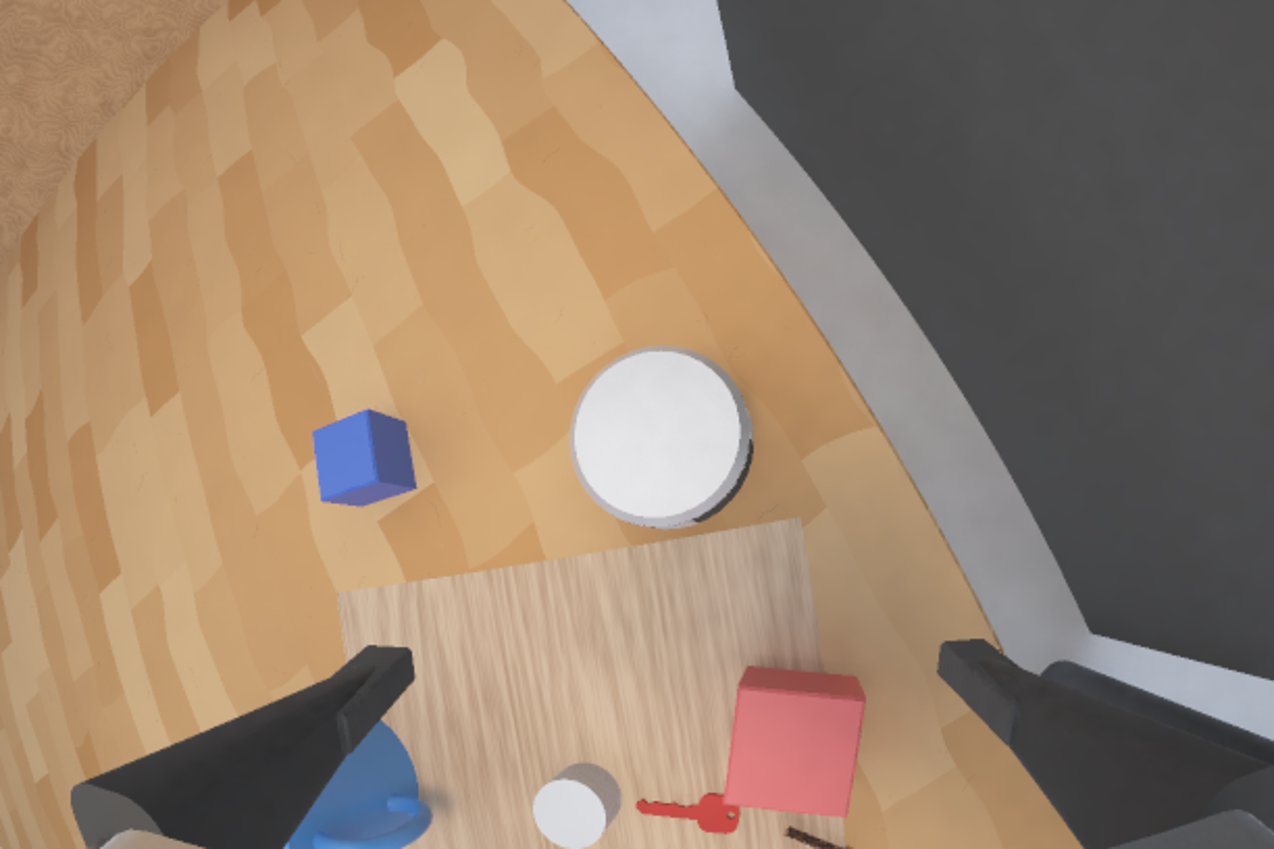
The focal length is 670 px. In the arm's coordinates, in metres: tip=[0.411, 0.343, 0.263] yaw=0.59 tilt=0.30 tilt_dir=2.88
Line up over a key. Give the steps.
Key: at (700, 812)
Going straight down, the gripper lands at: (755, 598)
Gap right in the picture ≈ -0.026 m
Gap up in the picture ≈ -0.110 m
Picture right, in the arm's axes = (cos(yaw), sin(yaw)) = (cos(0.59), sin(0.59)) = (0.831, 0.556)
Picture up, in the arm's axes = (-sin(yaw), cos(yaw)) = (-0.556, 0.831)
Move = gap right × picture right + gap up × picture up = -0.026 × (0.831, 0.556) + (-0.110) × (-0.556, 0.831) = (0.040, -0.106) m
New position = tip + move = (0.411, 0.343) + (0.040, -0.106) = (0.451, 0.237) m
Length of the move = √(0.040² + (-0.106)²) = 0.113 m
Already lined up (within 0.02 m)? 0.113 ≥ 0.02, so no
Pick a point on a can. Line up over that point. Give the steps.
Can: at (660, 438)
Going straight down, the gripper lands at: (755, 598)
Gap right in the picture ≈ -0.040 m
Gap up in the picture ≈ 0.074 m
Picture right, in the arm's axes = (cos(yaw), sin(yaw)) = (cos(0.59), sin(0.59)) = (0.831, 0.556)
Picture up, in the arm's axes = (-sin(yaw), cos(yaw)) = (-0.556, 0.831)
Move = gap right × picture right + gap up × picture up = -0.040 × (0.831, 0.556) + 0.074 × (-0.556, 0.831) = (-0.074, 0.039) m
New position = tip + move = (0.411, 0.343) + (-0.074, 0.039) = (0.337, 0.382) m
Length of the move = √((-0.074)² + 0.039²) = 0.084 m
Already lined up (within 0.02 m)? 0.084 ≥ 0.02, so no
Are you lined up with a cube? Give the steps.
Cube: at (794, 741)
Going straight down, the gripper lands at: (755, 598)
Gap right in the picture ≈ 0.020 m
Gap up in the picture ≈ -0.057 m
Picture right, in the arm's axes = (cos(yaw), sin(yaw)) = (cos(0.59), sin(0.59)) = (0.831, 0.556)
Picture up, in the arm's axes = (-sin(yaw), cos(yaw)) = (-0.556, 0.831)
Move = gap right × picture right + gap up × picture up = 0.020 × (0.831, 0.556) + (-0.057) × (-0.556, 0.831) = (0.048, -0.036) m
New position = tip + move = (0.411, 0.343) + (0.048, -0.036) = (0.459, 0.307) m
Length of the move = √(0.048² + (-0.036)²) = 0.060 m
Lined up (within 0.02 m)? 0.060 ≥ 0.02, so no
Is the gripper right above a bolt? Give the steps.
Bolt: at (821, 845)
Going straight down, the gripper lands at: (755, 598)
Gap right in the picture ≈ 0.036 m
Gap up in the picture ≈ -0.125 m
Picture right, in the arm's axes = (cos(yaw), sin(yaw)) = (cos(0.59), sin(0.59)) = (0.831, 0.556)
Picture up, in the arm's axes = (-sin(yaw), cos(yaw)) = (-0.556, 0.831)
Move = gap right × picture right + gap up × picture up = 0.036 × (0.831, 0.556) + (-0.125) × (-0.556, 0.831) = (0.099, -0.084) m
New position = tip + move = (0.411, 0.343) + (0.099, -0.084) = (0.510, 0.259) m
Length of the move = √(0.099² + (-0.084)²) = 0.130 m
Lined up (within 0.02 m)? 0.130 ≥ 0.02, so no
